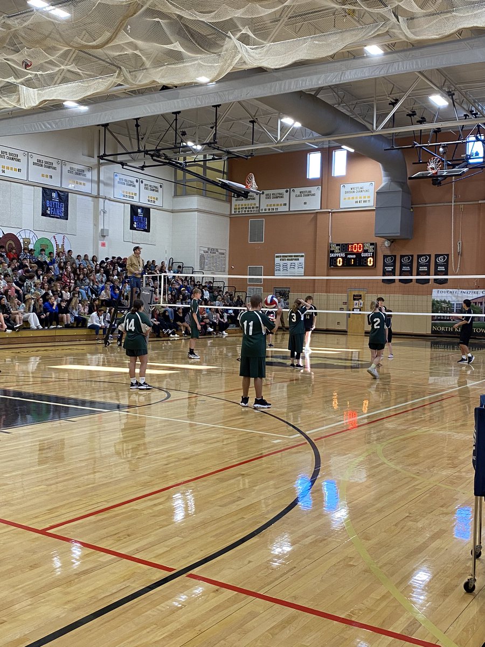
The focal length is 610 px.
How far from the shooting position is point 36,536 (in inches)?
159

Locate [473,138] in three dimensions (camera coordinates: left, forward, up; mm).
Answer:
(-8724, 23078, 6977)

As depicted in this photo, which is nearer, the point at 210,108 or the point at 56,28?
the point at 56,28

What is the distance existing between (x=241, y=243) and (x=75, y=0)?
27.2 metres

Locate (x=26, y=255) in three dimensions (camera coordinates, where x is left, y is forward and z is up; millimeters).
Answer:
(8067, 22828, 2522)

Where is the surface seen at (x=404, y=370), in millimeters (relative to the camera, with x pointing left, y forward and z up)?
(-4055, 15281, -1163)

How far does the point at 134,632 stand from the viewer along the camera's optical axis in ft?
9.37

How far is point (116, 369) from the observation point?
1355 centimetres

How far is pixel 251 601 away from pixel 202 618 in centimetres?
30

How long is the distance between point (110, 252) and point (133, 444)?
22479 mm

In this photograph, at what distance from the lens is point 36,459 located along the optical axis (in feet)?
19.7

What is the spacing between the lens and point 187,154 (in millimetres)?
25031

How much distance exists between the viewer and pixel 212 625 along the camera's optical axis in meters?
2.94

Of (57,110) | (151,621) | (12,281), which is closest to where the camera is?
(151,621)

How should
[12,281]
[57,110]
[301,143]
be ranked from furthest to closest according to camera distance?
[301,143], [12,281], [57,110]

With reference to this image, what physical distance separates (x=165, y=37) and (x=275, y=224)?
989 inches

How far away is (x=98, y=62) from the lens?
8320 millimetres

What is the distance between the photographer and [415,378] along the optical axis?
13.5 metres

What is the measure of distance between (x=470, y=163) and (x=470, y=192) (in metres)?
4.36

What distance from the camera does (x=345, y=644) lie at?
2.80 meters

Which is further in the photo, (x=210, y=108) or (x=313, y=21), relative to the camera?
(x=210, y=108)

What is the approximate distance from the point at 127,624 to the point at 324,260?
28.9m

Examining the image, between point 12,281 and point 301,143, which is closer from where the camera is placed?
point 12,281
